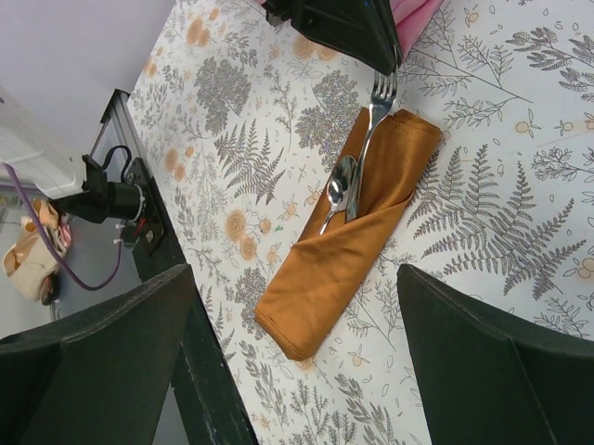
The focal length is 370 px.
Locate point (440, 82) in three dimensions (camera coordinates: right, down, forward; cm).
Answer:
(12.3, -12.5, 31.2)

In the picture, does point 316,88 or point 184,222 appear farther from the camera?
point 184,222

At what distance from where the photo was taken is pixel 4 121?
0.389m

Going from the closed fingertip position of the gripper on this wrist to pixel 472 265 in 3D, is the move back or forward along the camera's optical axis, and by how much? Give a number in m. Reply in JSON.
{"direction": "forward", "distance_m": 0.129}

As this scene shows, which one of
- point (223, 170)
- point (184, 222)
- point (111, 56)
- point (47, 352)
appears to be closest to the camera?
point (47, 352)

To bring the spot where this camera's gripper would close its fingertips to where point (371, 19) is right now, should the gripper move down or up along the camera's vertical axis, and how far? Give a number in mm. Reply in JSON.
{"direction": "up", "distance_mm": 162}

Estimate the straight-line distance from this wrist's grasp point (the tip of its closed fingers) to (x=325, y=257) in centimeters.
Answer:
20.2

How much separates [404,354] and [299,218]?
17.5 centimetres

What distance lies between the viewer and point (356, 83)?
37.1cm

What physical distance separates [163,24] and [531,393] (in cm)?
84.5

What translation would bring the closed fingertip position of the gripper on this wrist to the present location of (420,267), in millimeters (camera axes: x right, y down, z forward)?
(105, 15, 156)

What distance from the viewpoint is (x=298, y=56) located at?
1.421 ft

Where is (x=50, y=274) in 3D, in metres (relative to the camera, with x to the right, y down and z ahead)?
(-0.635, 0.124, 0.928)

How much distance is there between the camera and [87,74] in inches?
29.12

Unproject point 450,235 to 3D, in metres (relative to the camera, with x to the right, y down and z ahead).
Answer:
(0.123, 0.008, 0.292)

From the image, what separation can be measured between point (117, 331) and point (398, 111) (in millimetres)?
284

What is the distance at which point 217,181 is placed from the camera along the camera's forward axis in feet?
1.680

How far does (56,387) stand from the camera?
2.61 inches

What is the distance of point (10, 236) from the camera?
117.0 centimetres

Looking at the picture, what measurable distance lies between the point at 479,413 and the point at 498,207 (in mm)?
225

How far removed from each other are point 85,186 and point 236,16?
1.091 feet

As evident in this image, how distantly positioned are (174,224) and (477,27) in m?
0.469

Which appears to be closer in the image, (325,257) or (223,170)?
(325,257)

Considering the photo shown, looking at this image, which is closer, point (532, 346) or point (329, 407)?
point (532, 346)

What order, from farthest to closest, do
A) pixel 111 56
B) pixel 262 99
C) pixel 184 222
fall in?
1. pixel 111 56
2. pixel 184 222
3. pixel 262 99

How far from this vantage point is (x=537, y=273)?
0.250 metres

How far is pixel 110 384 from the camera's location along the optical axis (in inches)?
3.36
